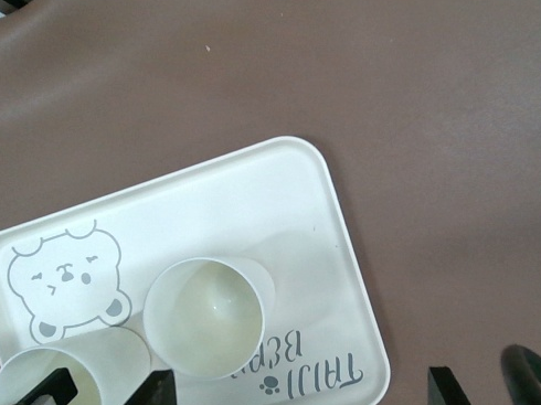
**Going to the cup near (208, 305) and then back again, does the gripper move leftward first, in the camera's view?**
yes

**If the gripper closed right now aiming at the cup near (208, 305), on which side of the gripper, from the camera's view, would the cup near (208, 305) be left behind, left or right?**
left

